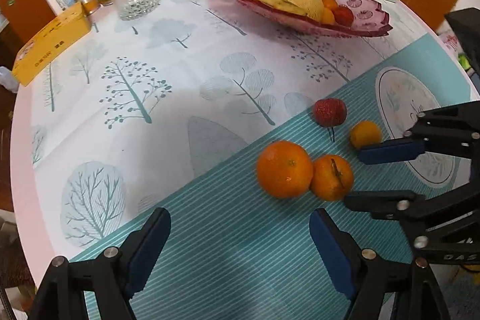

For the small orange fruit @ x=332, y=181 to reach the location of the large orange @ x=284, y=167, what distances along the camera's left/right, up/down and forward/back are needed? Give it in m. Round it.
left: 0.04, up: 0.01, back: 0.00
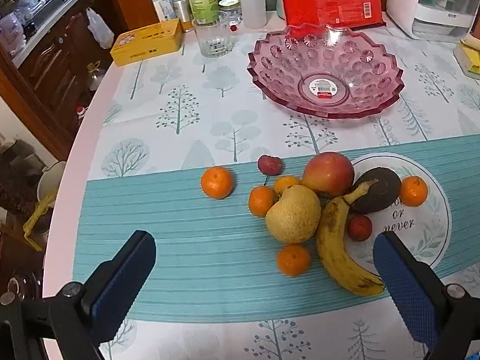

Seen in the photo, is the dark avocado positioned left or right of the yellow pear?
right
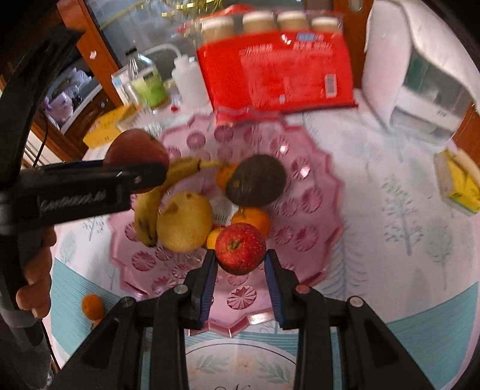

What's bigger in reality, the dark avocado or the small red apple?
dark avocado
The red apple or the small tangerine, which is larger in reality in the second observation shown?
red apple
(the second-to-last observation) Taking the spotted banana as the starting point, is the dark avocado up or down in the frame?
up
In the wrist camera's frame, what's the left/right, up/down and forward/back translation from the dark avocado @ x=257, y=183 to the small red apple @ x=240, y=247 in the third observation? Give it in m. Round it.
left: 0.02, down: 0.05, back: 0.07
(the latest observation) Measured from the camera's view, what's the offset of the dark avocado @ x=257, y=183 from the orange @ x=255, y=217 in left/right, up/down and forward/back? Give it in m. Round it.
right: 0.00, up: 0.03, back: 0.02
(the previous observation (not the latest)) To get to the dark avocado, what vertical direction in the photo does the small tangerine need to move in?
up
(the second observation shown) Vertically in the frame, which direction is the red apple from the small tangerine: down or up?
up
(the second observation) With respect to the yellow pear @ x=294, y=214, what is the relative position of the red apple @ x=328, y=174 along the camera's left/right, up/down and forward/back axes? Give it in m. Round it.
right: 0.05, up: 0.04, forward: 0.03
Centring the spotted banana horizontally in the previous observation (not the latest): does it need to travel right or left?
left
